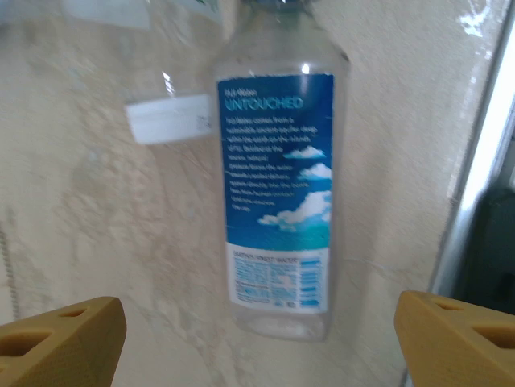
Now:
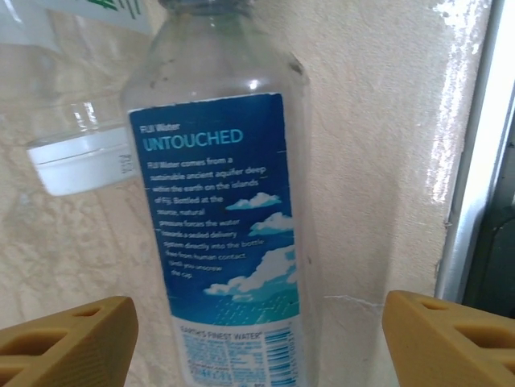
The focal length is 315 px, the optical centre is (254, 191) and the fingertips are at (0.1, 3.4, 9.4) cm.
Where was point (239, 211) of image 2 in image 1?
[293, 159]
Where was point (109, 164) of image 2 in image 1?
[188, 122]
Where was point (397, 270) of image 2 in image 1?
[406, 238]
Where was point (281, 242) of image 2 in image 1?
[321, 187]
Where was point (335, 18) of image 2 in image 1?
[375, 23]
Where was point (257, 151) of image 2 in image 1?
[311, 116]
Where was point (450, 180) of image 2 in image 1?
[458, 163]
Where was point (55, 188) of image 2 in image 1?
[145, 137]
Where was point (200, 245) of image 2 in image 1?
[260, 184]
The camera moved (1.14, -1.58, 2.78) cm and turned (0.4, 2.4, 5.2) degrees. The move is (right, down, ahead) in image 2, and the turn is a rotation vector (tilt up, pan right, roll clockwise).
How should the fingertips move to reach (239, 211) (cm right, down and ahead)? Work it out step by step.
Match in image 1: (293, 159)
Lens distortion: small
Corrected for the turn = (293, 159) rotated by (-0.4, -2.4, -5.2) degrees = (277, 159)
Disparity in y = 159 - 211 = -52 px
Pixels from centre = 159 - 191 = -32 px
Depth = (focal length * move down - pixels from centre * move ahead) / disparity = (315 * (-1.58) - (-32) * 2.78) / (-52) = (-497.7 - (-88.96)) / (-52) = -408.74 / (-52) = 7.9 cm
Right of the camera = (x - centre x) * depth / focal length = (239 - 254) * 7.9 / 315 = -0.4 cm
Down from the camera = (y - centre y) * depth / focal length = (211 - 191) * 7.9 / 315 = 0.5 cm
Offset = (right, down, depth) - fingertips = (-0.4, 0.5, 7.9) - (0.1, 3.4, 9.4) = (-0.5, -2.9, -1.5) cm
Would closing now pinch that exact spot? no
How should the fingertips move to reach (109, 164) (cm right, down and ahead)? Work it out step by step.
Match in image 1: (188, 122)
Lens distortion: small
Corrected for the turn = (188, 122) rotated by (-0.4, -2.4, -5.2) degrees = (168, 131)
Disparity in x = 168 - 109 = 59 px
Pixels from centre = 168 - 254 = -86 px
Depth = (focal length * move right - pixels from centre * move ahead) / disparity = (315 * 1.14 - (-86) * 2.78) / 59 = (359.1 - (-239.08)) / 59 = 598.18 / 59 = 10.1 cm
Right of the camera = (x - centre x) * depth / focal length = (109 - 254) * 10.1 / 315 = -4.6 cm
Down from the camera = (y - centre y) * depth / focal length = (164 - 191) * 10.1 / 315 = -0.9 cm
Offset = (right, down, depth) - fingertips = (-4.6, -0.9, 10.1) - (0.1, 3.4, 9.4) = (-4.7, -4.3, 0.7) cm
Would closing now pinch that exact spot? no
